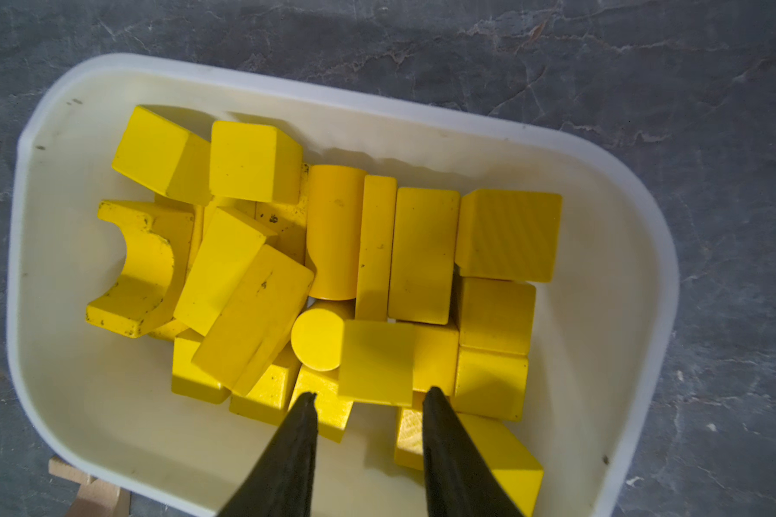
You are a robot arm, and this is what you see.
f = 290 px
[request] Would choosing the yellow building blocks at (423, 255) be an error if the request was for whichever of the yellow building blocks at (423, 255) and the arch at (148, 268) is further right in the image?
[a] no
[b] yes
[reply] a
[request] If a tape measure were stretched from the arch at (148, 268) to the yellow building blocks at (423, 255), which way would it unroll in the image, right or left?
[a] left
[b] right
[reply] b
